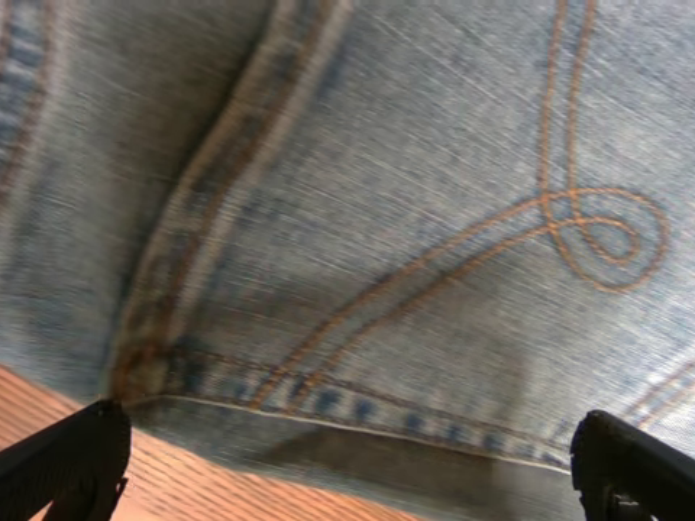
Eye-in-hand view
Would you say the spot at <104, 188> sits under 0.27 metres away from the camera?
Yes
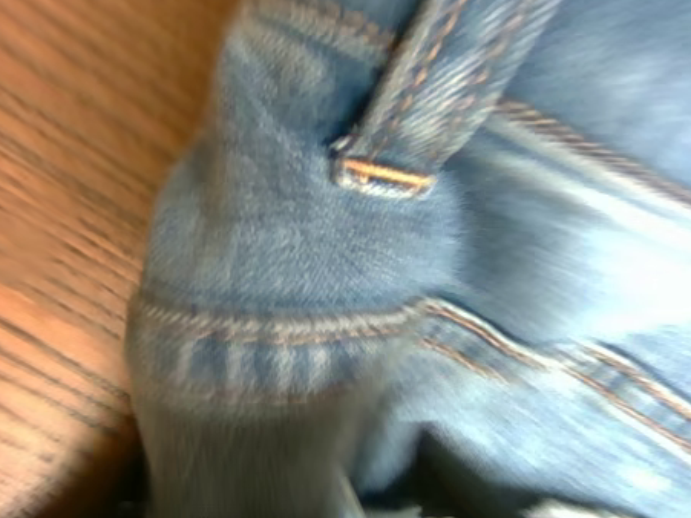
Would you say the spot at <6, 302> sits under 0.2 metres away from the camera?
Yes
